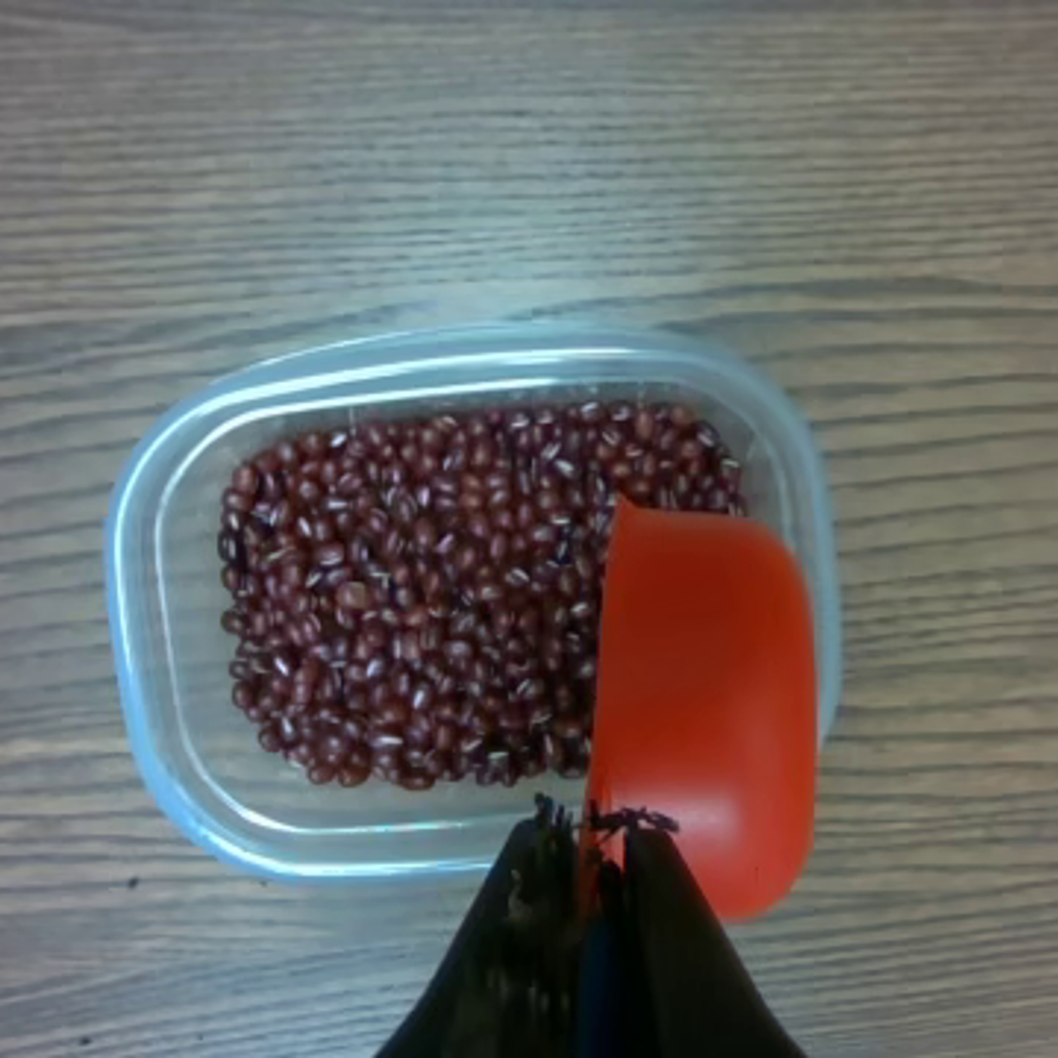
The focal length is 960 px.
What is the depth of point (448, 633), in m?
0.23
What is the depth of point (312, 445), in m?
0.24
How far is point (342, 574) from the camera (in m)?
0.24
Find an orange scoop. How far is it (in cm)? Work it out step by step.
Position in the image: (706, 633)
Endpoints: (598, 702), (815, 719)
Span in pixels = sqrt((815 - 598)^2 + (719 - 702)^2) = 218 px
Real span: about 2.8 cm
Depth = focal length * real span / span in pixels = 960 * 2.8 / 218 = 12.3 cm
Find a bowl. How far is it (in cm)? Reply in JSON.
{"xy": [289, 827], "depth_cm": 21.4}
